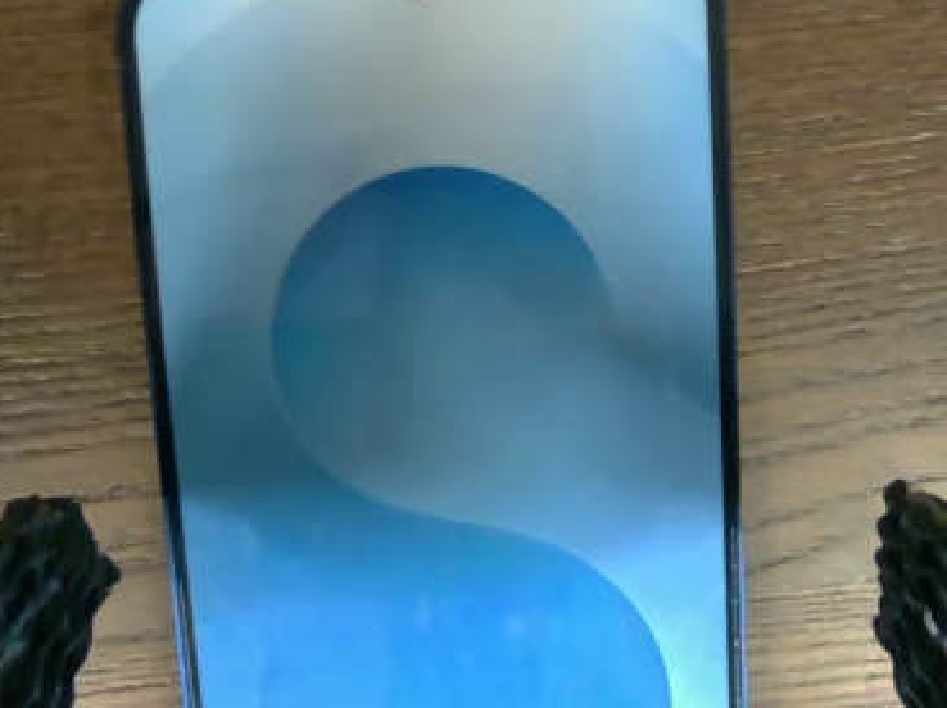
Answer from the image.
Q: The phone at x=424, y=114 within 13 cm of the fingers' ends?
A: yes
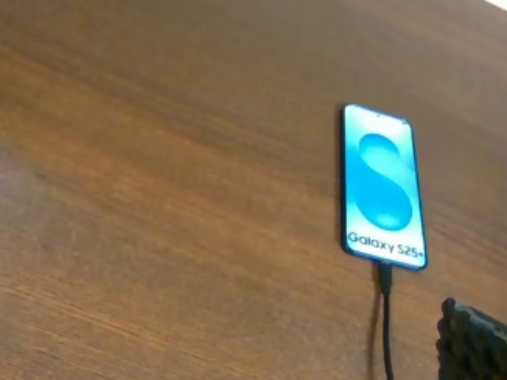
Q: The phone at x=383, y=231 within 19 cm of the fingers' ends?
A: no
